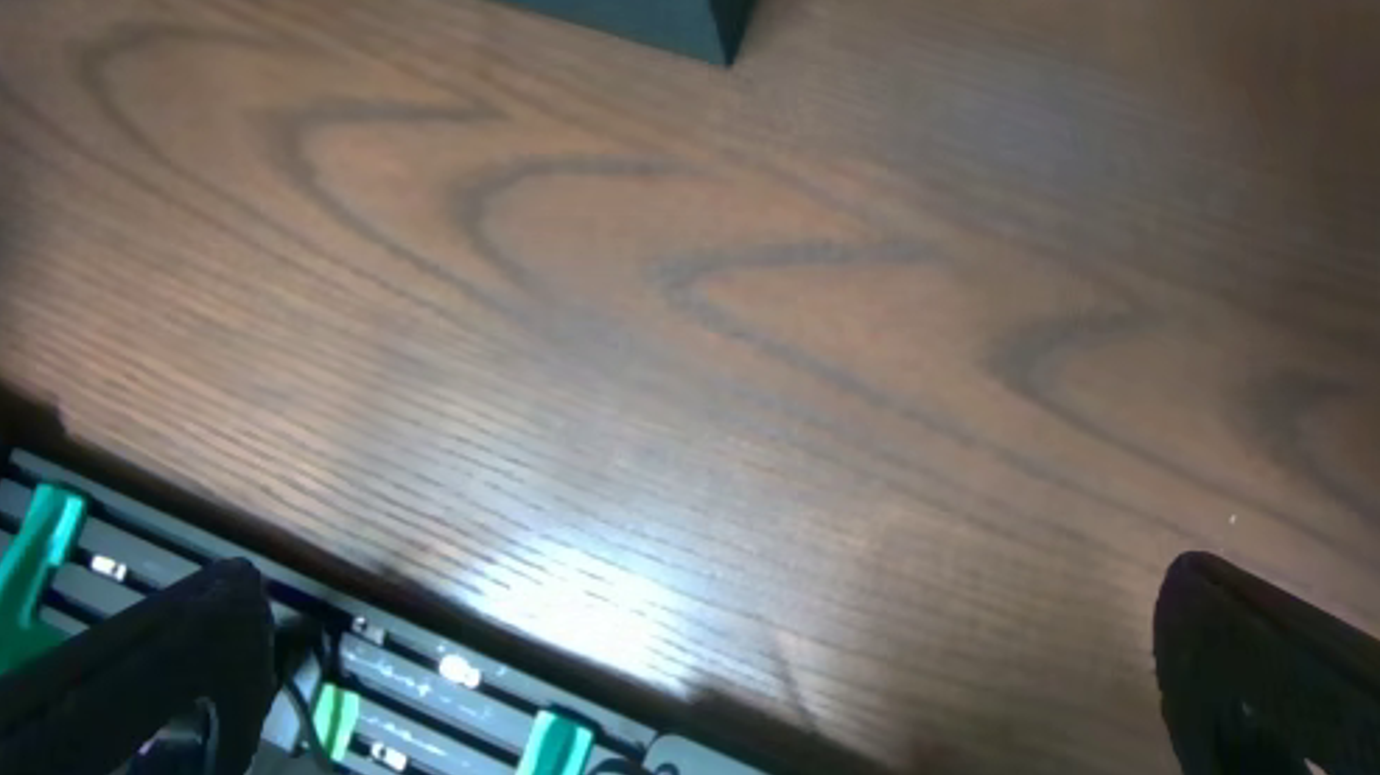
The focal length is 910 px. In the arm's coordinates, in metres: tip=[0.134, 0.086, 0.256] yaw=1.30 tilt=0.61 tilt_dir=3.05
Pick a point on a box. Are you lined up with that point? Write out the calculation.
Box: at (667, 6)
Going straight down, the gripper lands at: (790, 501)
Offset right in the picture ≈ -0.042 m
Offset up in the picture ≈ 0.186 m
Picture right, in the arm's axes = (cos(yaw), sin(yaw)) = (cos(1.30), sin(1.30)) = (0.267, 0.964)
Picture up, in the arm's axes = (-sin(yaw), cos(yaw)) = (-0.964, 0.267)
Move = offset right × picture right + offset up × picture up = -0.042 × (0.267, 0.964) + 0.186 × (-0.964, 0.267) = (-0.191, 0.009) m
Target = tip + move = (0.134, 0.086) + (-0.191, 0.009) = (-0.057, 0.095) m
Length of the move = √((-0.191)² + 0.009²) = 0.191 m
Lined up (within 0.02 m)? 0.191 ≥ 0.02, so no
